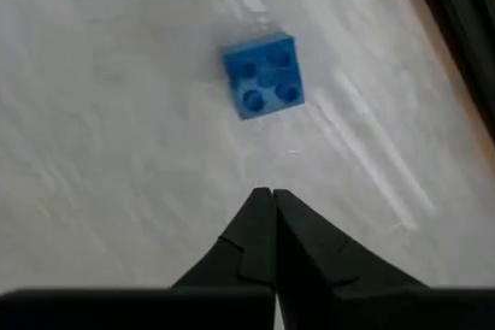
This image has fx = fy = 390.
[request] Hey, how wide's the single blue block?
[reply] ~3.4 centimeters.
